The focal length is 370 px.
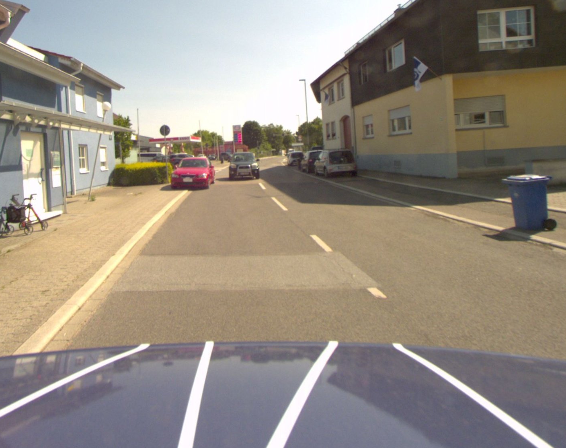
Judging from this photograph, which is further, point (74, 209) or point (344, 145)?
point (344, 145)

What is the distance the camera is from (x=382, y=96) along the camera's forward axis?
66.9 ft

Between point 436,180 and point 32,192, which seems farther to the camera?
point 436,180

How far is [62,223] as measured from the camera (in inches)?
348

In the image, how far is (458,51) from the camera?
15.0 m

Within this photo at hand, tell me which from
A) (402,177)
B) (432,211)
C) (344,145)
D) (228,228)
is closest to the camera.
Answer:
(228,228)

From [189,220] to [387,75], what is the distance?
48.6 ft

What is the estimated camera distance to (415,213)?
10.2 metres

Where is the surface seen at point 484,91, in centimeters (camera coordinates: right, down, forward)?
(838, -576, 1689)

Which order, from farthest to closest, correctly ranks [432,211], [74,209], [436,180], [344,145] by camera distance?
[344,145] > [436,180] > [74,209] > [432,211]

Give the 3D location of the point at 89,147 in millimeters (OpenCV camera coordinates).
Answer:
(-9072, -3441, 15480)

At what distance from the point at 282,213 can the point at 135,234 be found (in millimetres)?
4301

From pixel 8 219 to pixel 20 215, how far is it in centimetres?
23

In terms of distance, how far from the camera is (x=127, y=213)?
10.2 m

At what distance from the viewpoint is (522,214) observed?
7.35 metres

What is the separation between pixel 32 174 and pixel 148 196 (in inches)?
246

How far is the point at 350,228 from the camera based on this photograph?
28.2 feet

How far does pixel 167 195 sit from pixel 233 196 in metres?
2.82

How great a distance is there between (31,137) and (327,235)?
24.1ft

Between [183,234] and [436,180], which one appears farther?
[436,180]

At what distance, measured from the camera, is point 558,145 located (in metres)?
17.4

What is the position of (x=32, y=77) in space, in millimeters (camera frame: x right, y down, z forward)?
(-5731, -3264, 7057)

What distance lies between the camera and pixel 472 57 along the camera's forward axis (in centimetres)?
1506
